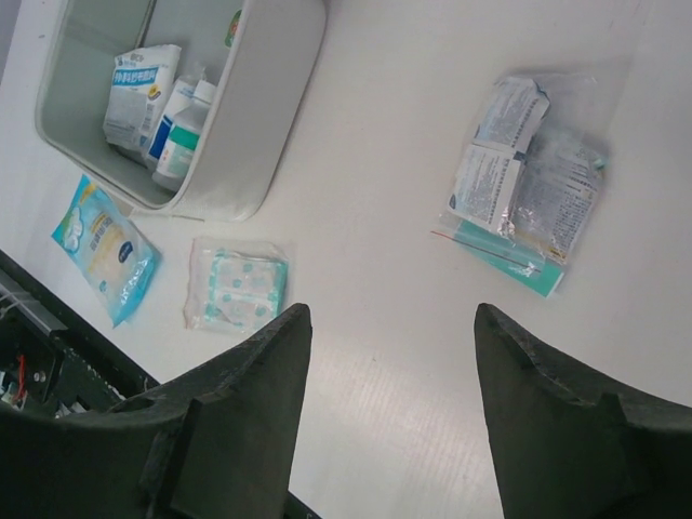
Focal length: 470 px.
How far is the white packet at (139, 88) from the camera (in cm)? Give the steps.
Actual span ≈ 10.6 cm
Edge pixels: (125, 148), (149, 47)
Span in pixels = √((149 - 125)² + (148 - 47)²) = 104 px
Distance from the camera = focal length · actual span / span in pixels = 470 · 10.6 / 104 = 47.9 cm
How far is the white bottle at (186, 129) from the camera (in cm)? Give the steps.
Actual span ≈ 10.0 cm
Edge pixels: (165, 187), (205, 81)
Span in pixels = √((205 - 165)² + (187 - 81)²) = 113 px
Distance from the camera = focal length · actual span / span in pixels = 470 · 10.0 / 113 = 41.6 cm
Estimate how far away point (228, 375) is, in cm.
8.8
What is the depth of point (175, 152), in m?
0.403
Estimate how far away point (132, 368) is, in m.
0.509
